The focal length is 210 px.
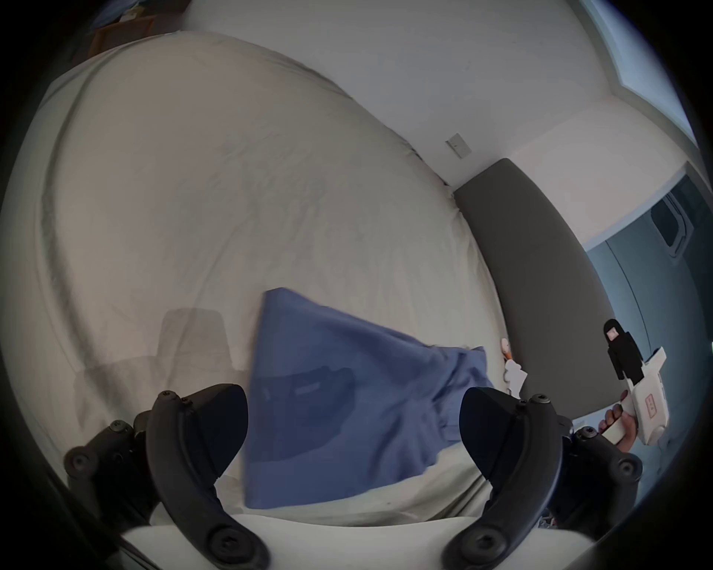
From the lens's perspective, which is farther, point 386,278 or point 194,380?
point 386,278

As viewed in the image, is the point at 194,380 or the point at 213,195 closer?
the point at 194,380

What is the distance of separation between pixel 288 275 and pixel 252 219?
72 millimetres

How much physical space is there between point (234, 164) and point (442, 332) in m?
0.417

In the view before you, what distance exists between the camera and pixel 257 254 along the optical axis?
0.185 meters

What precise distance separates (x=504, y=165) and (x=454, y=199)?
435mm

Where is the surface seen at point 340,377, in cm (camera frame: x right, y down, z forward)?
(-1.5, 8.6, 18.6)

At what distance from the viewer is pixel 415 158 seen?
1003 millimetres

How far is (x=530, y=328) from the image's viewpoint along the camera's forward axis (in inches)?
26.87

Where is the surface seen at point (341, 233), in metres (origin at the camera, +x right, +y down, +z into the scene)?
(-0.020, -0.071, 0.282)

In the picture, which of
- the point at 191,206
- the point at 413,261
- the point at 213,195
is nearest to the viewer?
the point at 191,206

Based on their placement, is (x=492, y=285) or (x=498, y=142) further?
(x=498, y=142)

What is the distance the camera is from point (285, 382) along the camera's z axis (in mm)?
152

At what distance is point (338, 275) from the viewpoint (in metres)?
0.246

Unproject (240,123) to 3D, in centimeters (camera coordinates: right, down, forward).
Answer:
(-18.4, -25.8, 23.6)

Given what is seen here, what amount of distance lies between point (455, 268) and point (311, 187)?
464mm

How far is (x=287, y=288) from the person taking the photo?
0.182 m

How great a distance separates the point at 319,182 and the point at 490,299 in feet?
2.529

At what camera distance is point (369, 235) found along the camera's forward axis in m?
0.327

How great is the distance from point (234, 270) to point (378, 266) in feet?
0.659

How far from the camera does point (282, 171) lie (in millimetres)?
254

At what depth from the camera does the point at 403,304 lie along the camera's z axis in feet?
1.027

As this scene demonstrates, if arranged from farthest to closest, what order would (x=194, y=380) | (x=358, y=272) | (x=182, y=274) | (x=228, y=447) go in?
(x=358, y=272) → (x=182, y=274) → (x=194, y=380) → (x=228, y=447)
